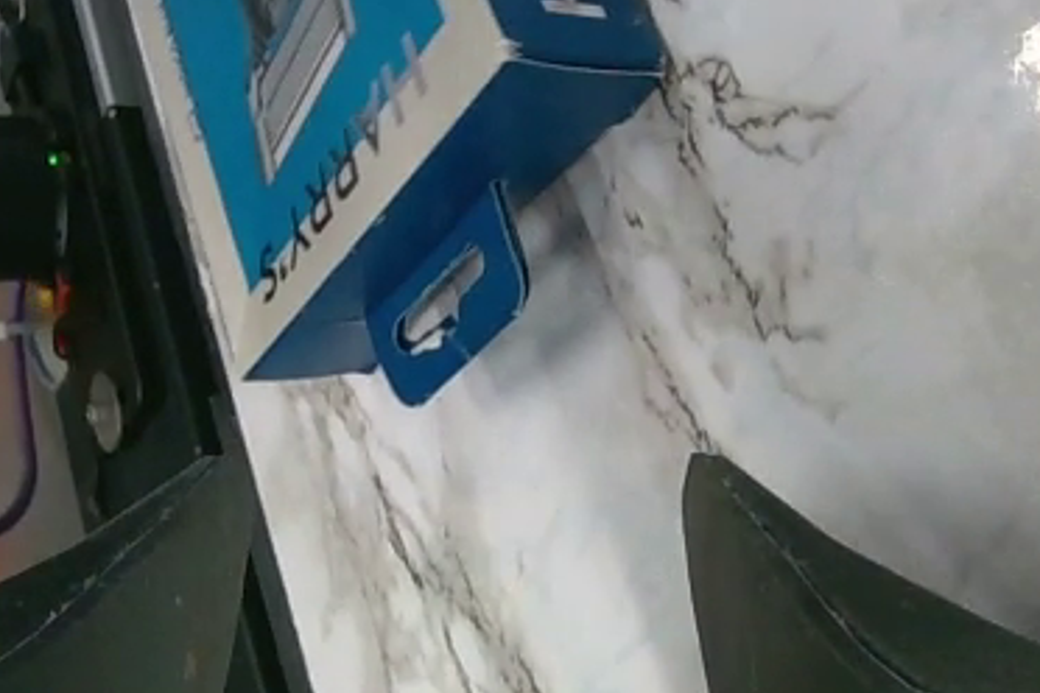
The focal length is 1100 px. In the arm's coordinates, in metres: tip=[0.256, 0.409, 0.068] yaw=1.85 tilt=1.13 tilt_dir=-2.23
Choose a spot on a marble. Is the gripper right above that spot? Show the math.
Marble: at (988, 233)
Going straight down, the gripper lands at: (712, 442)
Error right in the picture ≈ 0.048 m
Error up in the picture ≈ 0.032 m
Picture right, in the arm's axes = (cos(yaw), sin(yaw)) = (cos(1.85), sin(1.85)) = (-0.276, 0.961)
Picture up, in the arm's axes = (-sin(yaw), cos(yaw)) = (-0.961, -0.276)
Move = error right * picture right + error up * picture up = 0.048 * (-0.276, 0.961) + 0.032 * (-0.961, -0.276) = (-0.044, 0.037) m
New position = tip + move = (0.256, 0.409) + (-0.044, 0.037) = (0.212, 0.446) m
Distance to move = sqrt((-0.044)^2 + 0.037^2) = 0.057 m
Lined up (within 0.02 m)? 0.057 >= 0.02, so no
